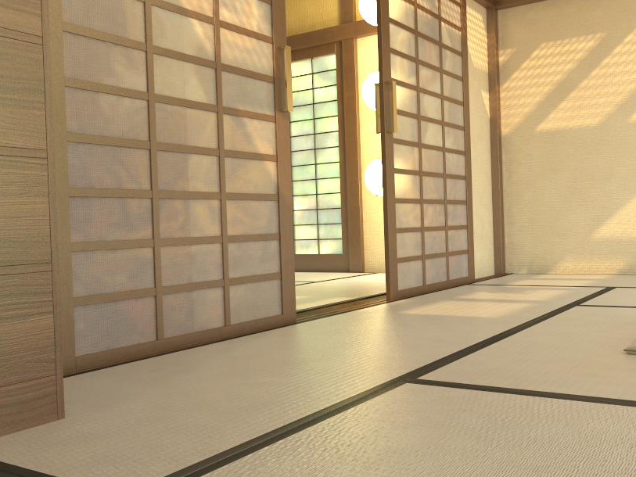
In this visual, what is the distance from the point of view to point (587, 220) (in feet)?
17.9

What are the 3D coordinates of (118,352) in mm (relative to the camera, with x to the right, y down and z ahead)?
(-694, 396, 2433)

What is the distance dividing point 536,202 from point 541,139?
514 mm

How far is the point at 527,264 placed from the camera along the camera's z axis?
18.9 ft

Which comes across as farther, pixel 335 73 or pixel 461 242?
pixel 335 73

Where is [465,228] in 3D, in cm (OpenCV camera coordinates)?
(108, -7, 504)

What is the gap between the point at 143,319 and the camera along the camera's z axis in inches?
100

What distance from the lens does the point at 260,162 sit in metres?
3.11

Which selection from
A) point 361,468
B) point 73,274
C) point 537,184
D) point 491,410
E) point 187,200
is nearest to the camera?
point 361,468

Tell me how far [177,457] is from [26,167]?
2.51 feet

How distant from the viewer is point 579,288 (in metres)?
4.31

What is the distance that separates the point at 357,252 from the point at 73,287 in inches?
175

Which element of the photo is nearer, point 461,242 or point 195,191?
point 195,191

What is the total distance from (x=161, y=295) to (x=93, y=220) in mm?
403

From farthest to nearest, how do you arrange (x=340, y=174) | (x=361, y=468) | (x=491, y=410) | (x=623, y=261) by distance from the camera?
(x=340, y=174) → (x=623, y=261) → (x=491, y=410) → (x=361, y=468)

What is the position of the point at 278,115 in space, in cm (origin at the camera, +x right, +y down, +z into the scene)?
(-18, -57, 321)

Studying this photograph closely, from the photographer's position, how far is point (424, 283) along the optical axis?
445 centimetres

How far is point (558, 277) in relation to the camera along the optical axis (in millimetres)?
5228

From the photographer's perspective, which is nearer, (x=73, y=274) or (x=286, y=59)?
(x=73, y=274)

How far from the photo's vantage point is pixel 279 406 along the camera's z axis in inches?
68.3

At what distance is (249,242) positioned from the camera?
3.04 meters

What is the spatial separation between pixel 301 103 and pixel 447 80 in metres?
2.41

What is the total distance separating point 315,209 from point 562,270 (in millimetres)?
2467
